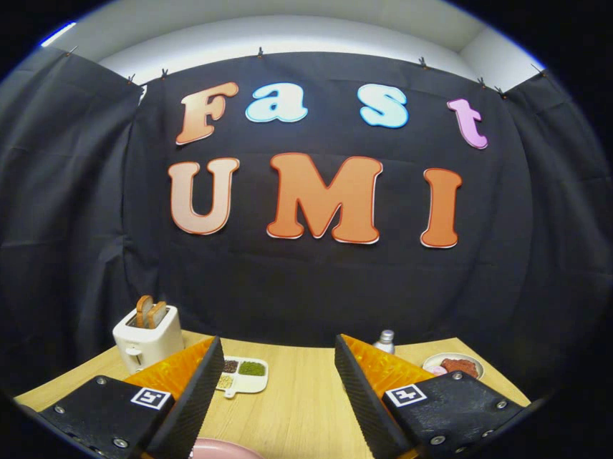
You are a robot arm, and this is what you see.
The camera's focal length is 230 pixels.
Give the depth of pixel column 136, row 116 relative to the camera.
roughly 76.0 centimetres
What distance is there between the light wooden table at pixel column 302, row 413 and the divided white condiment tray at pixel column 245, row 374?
roughly 19.6 centimetres
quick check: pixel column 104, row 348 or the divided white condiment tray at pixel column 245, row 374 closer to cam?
the divided white condiment tray at pixel column 245, row 374
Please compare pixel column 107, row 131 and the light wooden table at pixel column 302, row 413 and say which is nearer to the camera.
the light wooden table at pixel column 302, row 413
